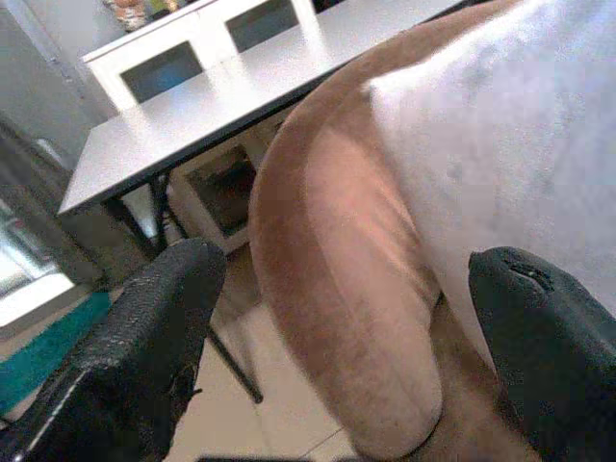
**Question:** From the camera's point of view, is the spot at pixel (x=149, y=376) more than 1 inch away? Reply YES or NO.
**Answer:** YES.

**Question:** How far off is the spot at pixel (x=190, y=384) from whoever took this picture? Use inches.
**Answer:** 3.2

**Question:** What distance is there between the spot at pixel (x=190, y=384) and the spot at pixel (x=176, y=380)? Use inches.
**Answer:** 0.3

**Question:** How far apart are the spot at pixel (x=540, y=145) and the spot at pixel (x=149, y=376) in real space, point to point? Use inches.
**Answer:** 9.5

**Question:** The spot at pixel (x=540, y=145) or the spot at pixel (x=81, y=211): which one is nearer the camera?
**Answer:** spot at pixel (x=540, y=145)

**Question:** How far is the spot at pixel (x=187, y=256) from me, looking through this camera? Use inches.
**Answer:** 3.3

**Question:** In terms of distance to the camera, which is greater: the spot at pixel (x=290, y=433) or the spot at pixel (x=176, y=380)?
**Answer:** spot at pixel (x=290, y=433)

